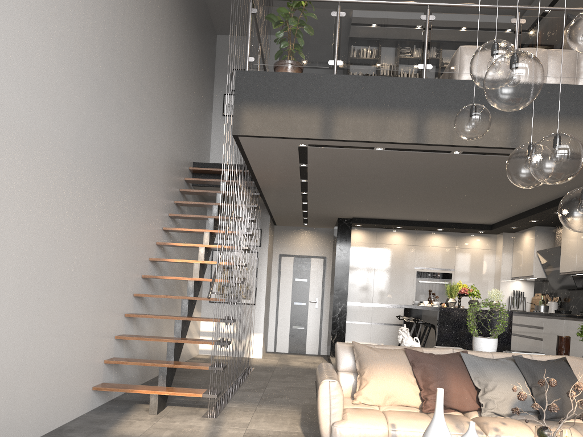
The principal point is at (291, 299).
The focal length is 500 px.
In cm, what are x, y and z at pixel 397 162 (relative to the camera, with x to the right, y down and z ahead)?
(111, -144, 523)

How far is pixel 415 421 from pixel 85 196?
328cm

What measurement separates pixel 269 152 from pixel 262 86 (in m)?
0.70

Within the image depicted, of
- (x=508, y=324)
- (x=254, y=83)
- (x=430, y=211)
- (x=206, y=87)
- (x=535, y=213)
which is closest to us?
(x=254, y=83)

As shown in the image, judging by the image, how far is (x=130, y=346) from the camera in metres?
5.64

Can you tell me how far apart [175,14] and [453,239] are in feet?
19.3

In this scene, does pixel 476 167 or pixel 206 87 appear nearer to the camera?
pixel 476 167

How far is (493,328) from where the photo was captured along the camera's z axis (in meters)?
6.12

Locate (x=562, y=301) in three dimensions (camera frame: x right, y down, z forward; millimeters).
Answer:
(4289, 36, 7894)

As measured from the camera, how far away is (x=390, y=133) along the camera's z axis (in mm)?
4580

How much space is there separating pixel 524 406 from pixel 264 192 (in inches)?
184

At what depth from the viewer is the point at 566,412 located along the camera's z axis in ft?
12.0

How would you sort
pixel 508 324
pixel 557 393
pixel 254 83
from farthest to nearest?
pixel 508 324 > pixel 254 83 > pixel 557 393

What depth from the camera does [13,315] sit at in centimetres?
336

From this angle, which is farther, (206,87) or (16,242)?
(206,87)

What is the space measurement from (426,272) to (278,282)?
3.01 meters

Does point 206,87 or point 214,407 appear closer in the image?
point 214,407

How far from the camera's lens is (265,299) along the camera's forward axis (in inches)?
364

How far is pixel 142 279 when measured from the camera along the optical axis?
5.91 m

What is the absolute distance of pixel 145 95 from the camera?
5.65 metres

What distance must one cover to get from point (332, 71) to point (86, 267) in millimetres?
7919

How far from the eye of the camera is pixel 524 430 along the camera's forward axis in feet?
10.9

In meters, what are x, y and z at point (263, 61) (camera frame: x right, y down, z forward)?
(-0.27, -2.25, 4.69)
